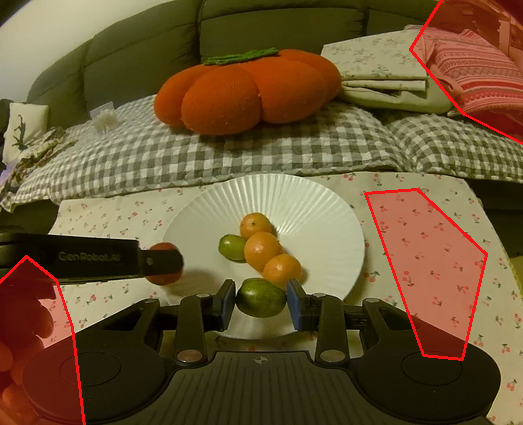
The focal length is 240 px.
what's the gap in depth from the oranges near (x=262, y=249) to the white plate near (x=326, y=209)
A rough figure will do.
approx. 4 centimeters
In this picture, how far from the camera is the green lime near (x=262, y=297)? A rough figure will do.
approx. 13 centimeters
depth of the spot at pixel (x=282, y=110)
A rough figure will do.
approx. 33 centimeters
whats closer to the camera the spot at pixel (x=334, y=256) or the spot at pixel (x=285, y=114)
the spot at pixel (x=334, y=256)
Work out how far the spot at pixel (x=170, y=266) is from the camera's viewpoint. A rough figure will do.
approx. 15 centimeters
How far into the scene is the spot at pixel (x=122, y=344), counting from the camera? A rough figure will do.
approx. 6 centimeters
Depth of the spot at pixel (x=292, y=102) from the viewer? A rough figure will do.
approx. 32 centimeters
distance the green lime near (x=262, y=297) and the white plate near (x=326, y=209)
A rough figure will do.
approx. 17 centimeters
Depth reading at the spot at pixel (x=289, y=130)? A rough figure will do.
approx. 38 centimeters
